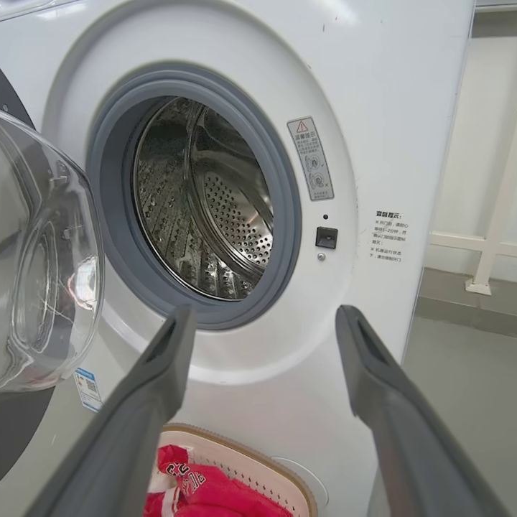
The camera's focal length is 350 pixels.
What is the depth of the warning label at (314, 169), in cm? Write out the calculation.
Actual span ≈ 8.2 cm
Opposite edges: (299, 119), (324, 199)
Span in pixels = √((324 - 299)² + (199 - 119)²) = 84 px
Depth = focal length · actual span / span in pixels = 350 · 8.2 / 84 = 34.2 cm
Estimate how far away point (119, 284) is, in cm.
56.0
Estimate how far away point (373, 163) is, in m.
0.307
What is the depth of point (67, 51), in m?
0.429
